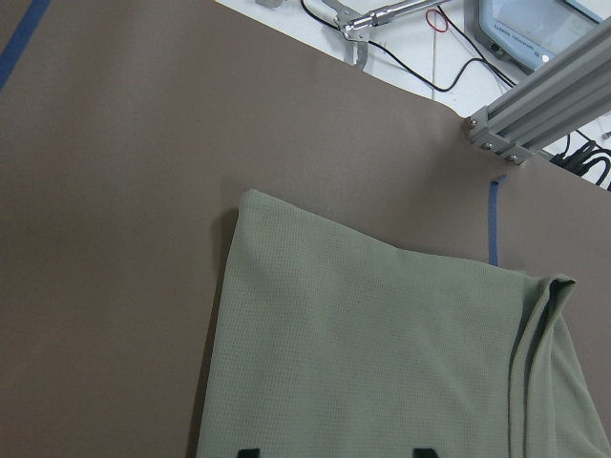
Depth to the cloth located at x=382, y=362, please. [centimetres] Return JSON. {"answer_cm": 31.5}
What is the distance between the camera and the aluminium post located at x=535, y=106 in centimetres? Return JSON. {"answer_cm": 38.0}
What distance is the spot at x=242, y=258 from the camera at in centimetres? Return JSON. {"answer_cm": 29.4}
